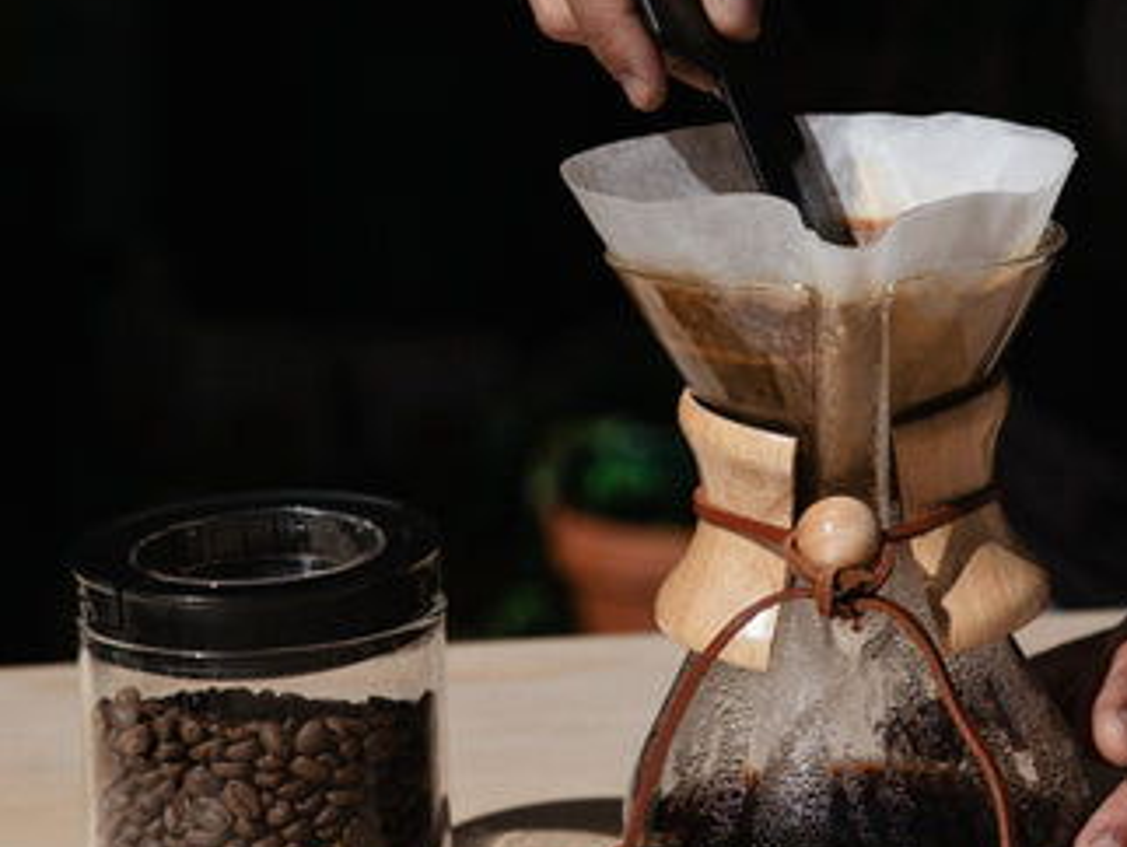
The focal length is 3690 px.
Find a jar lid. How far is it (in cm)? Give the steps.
Position in the image: (257, 572)
Edges: (78, 586), (439, 561)
Apparent size = √((439 - 78)² + (586 - 561)²) = 362 px
True size ≈ 10.3 cm
Distance from the camera = focal length × true size / apparent size = 3690 × 10.3 / 362 = 105.0 cm
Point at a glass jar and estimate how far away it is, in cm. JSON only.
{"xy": [264, 754], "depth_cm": 102.6}
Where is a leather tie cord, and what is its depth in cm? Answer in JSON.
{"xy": [834, 607], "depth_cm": 101.9}
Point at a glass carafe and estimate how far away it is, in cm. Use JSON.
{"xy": [848, 642], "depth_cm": 103.8}
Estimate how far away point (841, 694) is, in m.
1.036
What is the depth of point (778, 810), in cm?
102.7
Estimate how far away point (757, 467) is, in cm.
103.5
